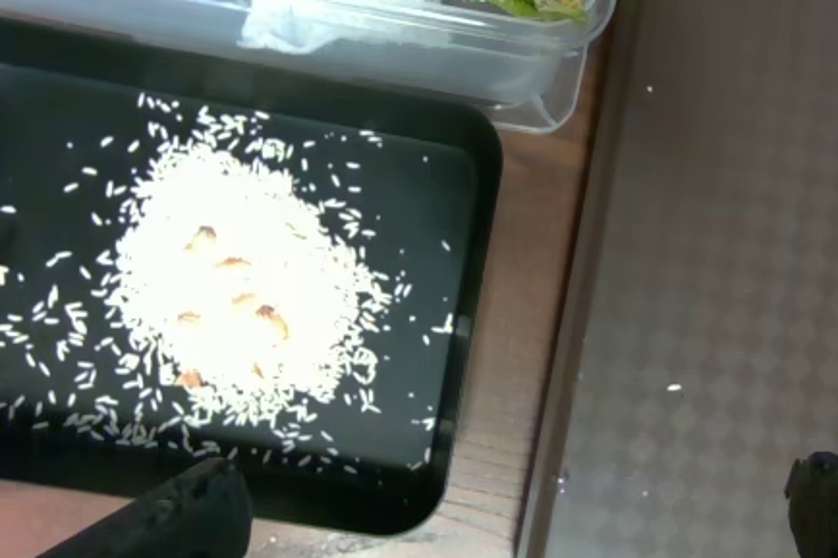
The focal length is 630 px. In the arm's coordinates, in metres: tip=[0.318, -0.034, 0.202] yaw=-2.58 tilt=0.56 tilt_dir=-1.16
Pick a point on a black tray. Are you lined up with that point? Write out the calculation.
Black tray: pixel (14, 91)
Going straight down, the gripper lands at: (471, 379)
Offset right in the picture ≈ -0.223 m
Offset up in the picture ≈ 0.138 m
Picture right, in the arm's axes = (cos(yaw), sin(yaw)) = (cos(-2.58), sin(-2.58)) = (-0.846, -0.533)
Picture up, in the arm's axes = (-sin(yaw), cos(yaw)) = (0.533, -0.846)
Move = offset right * picture right + offset up * picture up = -0.223 * (-0.846, -0.533) + 0.138 * (0.533, -0.846) = (0.262, 0.002) m
New position = tip + move = (0.318, -0.034) + (0.262, 0.002) = (0.580, -0.032) m
Distance to move = sqrt(0.262^2 + 0.002^2) = 0.262 m
Lined up (within 0.02 m)? 0.262 >= 0.02, so no
